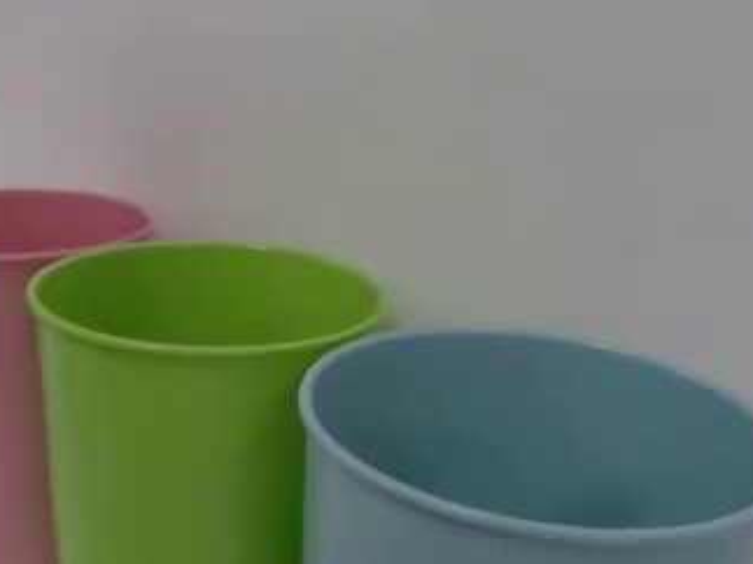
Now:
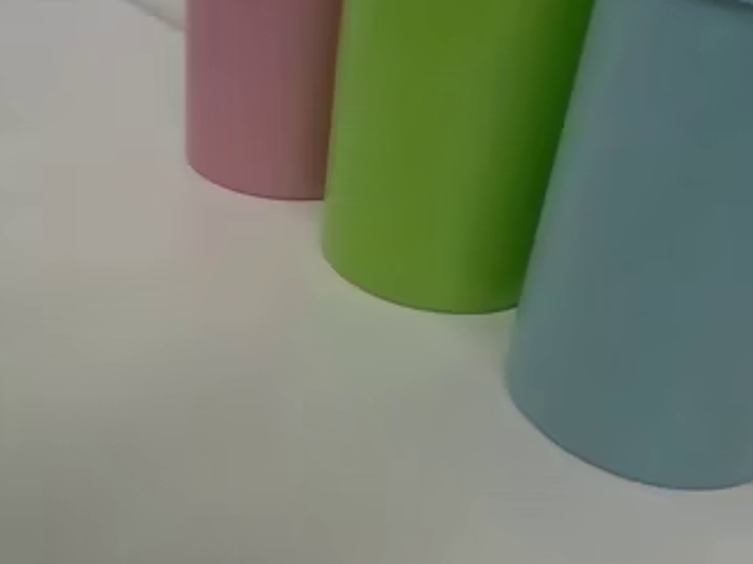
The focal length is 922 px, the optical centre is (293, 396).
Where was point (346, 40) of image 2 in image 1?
[56, 470]
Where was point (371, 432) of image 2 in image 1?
out of view
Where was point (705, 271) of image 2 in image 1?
out of view
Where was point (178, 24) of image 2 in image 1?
out of view
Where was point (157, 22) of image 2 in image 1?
out of view
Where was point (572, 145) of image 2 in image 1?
out of view
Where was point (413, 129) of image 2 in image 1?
out of view
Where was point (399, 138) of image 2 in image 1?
out of view
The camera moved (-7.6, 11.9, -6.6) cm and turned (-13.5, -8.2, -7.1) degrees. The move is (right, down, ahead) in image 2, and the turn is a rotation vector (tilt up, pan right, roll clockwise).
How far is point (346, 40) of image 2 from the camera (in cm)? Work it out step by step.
Match in image 1: (56, 470)
Lens distortion: small
Corrected for the turn = (56, 470) rotated by (13.5, 8.2, 7.1) degrees = (197, 231)
Shift in y = 231 - 40 = 191 px
Pixels from centre = 231 - 396 = -165 px
Depth = (focal length × move down - pixels from centre × move ahead) / shift = (922 × 11.9 - (-165) × (-6.6)) / 191 = (10971.8 - 1089) / 191 = 9882.8 / 191 = 51.7 cm
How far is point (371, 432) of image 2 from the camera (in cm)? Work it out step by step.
Match in image 1: out of view, so can't triangulate
Depth by eye ≈ 45.4 cm
